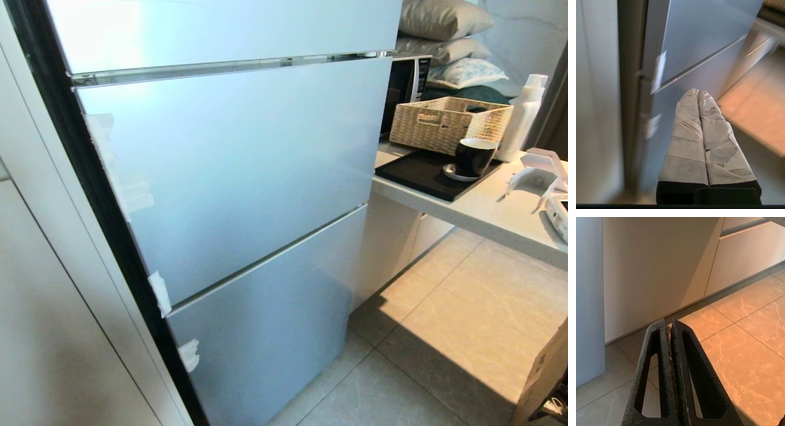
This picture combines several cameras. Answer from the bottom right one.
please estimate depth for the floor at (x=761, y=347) 5 ft
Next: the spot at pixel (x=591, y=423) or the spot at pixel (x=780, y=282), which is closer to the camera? The spot at pixel (x=591, y=423)
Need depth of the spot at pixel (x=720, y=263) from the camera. 5 ft
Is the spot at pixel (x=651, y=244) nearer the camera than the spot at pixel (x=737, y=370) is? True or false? True
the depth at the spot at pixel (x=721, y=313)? 5 ft
